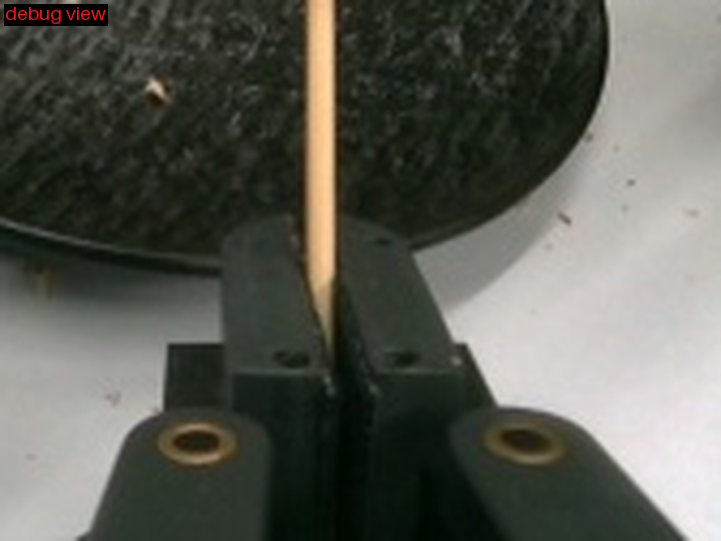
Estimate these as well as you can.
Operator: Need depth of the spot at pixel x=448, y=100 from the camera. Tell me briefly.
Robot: The camera is 20.4 cm from the spot at pixel x=448, y=100.
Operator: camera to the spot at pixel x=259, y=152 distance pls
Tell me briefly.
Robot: That's 18.1 cm.
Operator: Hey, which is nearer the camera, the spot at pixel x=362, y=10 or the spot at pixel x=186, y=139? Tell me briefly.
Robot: It's the spot at pixel x=186, y=139.
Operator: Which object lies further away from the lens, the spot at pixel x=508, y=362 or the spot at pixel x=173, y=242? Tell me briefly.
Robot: the spot at pixel x=508, y=362
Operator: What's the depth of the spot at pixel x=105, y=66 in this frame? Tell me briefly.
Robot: I'd estimate 18.4 cm.
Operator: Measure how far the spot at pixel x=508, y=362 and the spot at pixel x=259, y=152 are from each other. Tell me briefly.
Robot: Somewhere around 6.3 cm.
